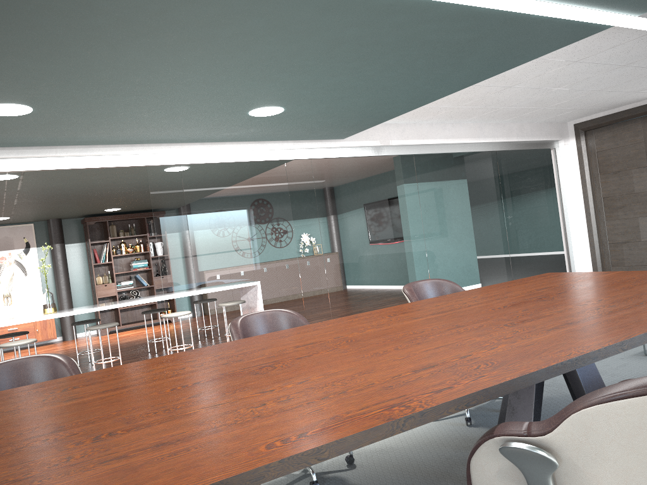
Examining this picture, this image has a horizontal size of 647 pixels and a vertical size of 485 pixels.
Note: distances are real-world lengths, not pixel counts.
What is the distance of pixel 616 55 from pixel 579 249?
3439 millimetres

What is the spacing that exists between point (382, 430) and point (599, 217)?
22.4 ft

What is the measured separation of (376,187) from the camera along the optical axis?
5.72 m

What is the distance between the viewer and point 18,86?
277 cm

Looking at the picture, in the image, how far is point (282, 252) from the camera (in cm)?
514

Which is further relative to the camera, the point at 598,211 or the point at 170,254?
the point at 598,211

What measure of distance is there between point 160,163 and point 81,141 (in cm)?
69

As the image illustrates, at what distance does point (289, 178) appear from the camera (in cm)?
522

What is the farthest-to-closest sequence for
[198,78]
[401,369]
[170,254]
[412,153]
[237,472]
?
[412,153] > [170,254] > [198,78] > [401,369] > [237,472]

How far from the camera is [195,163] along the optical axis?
15.6 ft

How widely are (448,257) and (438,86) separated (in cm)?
267

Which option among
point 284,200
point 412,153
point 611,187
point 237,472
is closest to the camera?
point 237,472

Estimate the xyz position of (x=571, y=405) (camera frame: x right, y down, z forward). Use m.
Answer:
(0.47, 0.31, 1.06)

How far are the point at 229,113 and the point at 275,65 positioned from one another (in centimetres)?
97

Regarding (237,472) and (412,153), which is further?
(412,153)

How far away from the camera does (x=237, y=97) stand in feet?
11.4

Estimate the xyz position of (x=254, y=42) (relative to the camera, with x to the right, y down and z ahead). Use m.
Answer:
(-0.32, -0.93, 2.59)

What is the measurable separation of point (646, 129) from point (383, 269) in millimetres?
3540

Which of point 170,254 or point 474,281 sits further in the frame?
point 474,281

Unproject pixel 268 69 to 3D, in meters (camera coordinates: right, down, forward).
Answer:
(-0.30, -0.93, 3.01)

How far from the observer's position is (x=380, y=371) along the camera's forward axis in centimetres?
152

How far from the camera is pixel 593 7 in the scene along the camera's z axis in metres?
2.71

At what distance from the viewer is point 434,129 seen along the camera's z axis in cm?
605
